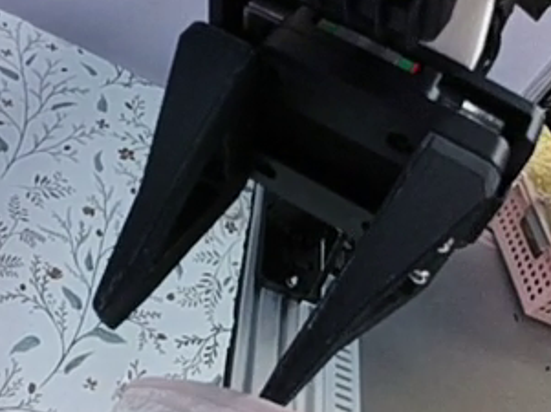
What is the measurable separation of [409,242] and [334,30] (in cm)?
6.5

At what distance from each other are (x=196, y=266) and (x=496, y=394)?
374 mm

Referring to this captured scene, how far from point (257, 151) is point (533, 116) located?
0.284 feet

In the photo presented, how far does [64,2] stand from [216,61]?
0.652 m

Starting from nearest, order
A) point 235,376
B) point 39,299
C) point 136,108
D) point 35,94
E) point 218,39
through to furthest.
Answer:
point 218,39 < point 39,299 < point 235,376 < point 35,94 < point 136,108

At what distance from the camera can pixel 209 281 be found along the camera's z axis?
1.835 feet

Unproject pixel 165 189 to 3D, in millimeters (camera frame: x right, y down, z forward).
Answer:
(-27, -4, 153)

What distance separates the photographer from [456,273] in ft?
2.578

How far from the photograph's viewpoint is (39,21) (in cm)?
73.8

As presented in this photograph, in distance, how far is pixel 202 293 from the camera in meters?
0.548

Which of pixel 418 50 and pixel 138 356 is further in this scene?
pixel 138 356

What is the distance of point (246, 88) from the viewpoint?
16.7 centimetres

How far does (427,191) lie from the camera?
0.149m

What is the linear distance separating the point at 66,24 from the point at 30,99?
0.615 feet

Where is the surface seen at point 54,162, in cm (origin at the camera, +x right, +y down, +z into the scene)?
(-20.7, -4.1, 55.9)

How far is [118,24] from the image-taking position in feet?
2.426

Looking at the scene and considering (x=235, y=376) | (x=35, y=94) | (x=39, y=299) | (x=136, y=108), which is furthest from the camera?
(x=136, y=108)

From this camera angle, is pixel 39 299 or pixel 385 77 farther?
pixel 39 299

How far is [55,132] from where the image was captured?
0.585 m

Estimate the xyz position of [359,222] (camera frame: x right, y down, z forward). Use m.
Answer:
(0.027, 0.005, 0.197)

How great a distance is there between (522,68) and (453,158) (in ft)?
2.246

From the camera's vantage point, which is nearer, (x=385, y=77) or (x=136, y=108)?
(x=385, y=77)

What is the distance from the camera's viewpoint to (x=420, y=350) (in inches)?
25.42
